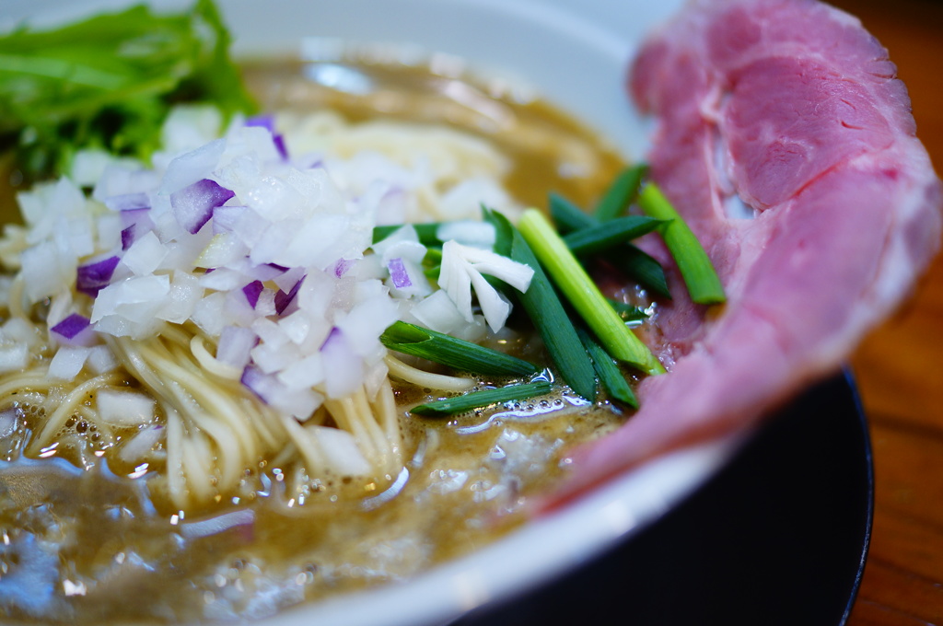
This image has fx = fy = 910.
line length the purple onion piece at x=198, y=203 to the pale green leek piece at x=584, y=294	7.2 cm
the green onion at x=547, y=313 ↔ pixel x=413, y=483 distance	3.9 cm
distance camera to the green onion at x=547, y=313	16.6 cm
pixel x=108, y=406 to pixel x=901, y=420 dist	16.1 cm
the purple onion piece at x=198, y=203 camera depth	16.4 cm
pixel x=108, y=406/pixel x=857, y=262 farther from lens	Pixel x=108, y=406
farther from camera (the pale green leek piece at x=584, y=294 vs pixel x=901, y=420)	Pixel x=901, y=420
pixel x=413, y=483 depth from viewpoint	15.6 cm
